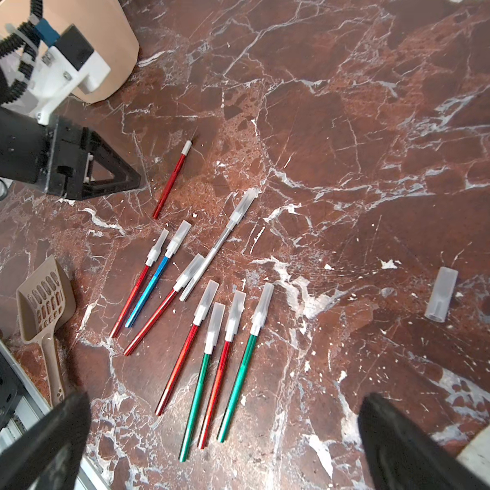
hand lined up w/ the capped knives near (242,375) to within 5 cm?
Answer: no
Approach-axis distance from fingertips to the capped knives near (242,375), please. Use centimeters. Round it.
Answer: 12 cm forward.
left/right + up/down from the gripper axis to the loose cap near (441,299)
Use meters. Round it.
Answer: The sideways and vertical offset from the gripper's axis to the loose cap near (441,299) is 0.17 m to the right and 0.04 m down.
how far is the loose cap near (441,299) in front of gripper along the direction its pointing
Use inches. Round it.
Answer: Approximately 4 in.
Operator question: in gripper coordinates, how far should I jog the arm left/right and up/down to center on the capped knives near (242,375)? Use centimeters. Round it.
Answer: Shift 2 cm to the right and 13 cm down.
